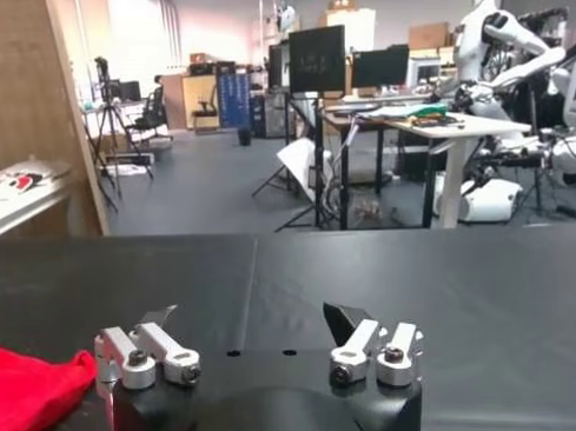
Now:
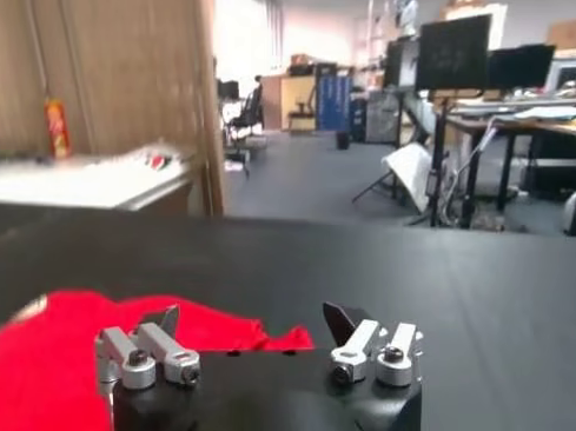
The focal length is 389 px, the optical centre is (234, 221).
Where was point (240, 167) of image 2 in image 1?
[144, 170]
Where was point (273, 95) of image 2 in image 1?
[176, 95]
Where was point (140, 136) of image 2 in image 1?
[15, 151]
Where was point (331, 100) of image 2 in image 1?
[233, 98]
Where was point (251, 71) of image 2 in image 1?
[150, 71]
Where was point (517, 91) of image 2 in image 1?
[384, 88]
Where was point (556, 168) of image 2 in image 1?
[420, 154]
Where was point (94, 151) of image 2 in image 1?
out of view
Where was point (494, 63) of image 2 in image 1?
[361, 64]
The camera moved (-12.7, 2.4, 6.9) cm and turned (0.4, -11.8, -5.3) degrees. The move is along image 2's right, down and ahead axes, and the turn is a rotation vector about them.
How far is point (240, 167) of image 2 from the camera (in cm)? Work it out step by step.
Same point in image 1: (144, 170)
Lens distortion: small
With the camera's turn undone = (144, 170) rotated by (-0.4, 11.8, 5.3) degrees = (230, 170)
Shift in x = 230 - 240 = -10 px
Pixels from centre = 230 - 234 = -4 px
Depth = (focal length * move right - pixels from centre * move ahead) / shift = (389 * (-12.7) - (-4) * 6.9) / (-10) = (-4940.3 - (-27.6)) / (-10) = -4912.7 / (-10) = 491.3 cm
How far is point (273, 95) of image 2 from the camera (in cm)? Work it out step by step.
Same point in image 1: (176, 95)
Lens distortion: small
With the camera's turn undone = (176, 95) rotated by (-0.4, 11.8, 5.3) degrees = (268, 98)
Shift in x = 268 - 273 = -5 px, too small to triangulate
Estimated depth ≈ 684.9 cm
